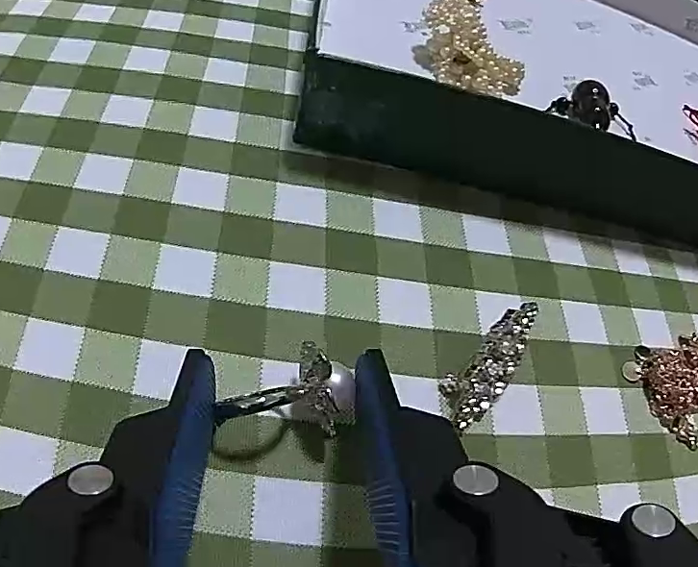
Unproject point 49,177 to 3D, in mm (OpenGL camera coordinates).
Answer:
(-84, 29, -150)

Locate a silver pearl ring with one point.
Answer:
(301, 391)

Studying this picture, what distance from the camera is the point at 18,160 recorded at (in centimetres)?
15.1

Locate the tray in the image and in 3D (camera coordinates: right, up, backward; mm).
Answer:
(575, 170), at (73, 34, -177)

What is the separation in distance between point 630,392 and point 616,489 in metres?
0.03

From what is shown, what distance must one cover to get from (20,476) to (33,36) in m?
0.16

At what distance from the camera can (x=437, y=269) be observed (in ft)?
0.54

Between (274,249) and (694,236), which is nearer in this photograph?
(274,249)

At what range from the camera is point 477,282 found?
0.547 feet

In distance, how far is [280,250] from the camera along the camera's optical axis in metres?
0.16

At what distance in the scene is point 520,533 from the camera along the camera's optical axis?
0.07m

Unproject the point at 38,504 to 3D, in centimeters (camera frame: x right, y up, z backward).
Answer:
(-4.2, -3.2, -7.1)

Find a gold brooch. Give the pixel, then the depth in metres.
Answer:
(685, 379), 0.156 metres

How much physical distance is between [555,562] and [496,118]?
5.05 inches

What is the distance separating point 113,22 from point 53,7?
1.18 inches

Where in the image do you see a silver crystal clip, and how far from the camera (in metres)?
(490, 362), 0.143 metres

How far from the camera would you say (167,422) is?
0.10 m

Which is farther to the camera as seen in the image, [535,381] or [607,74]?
[607,74]

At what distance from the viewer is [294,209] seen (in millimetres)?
165

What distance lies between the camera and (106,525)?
71 millimetres

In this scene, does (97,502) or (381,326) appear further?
(381,326)
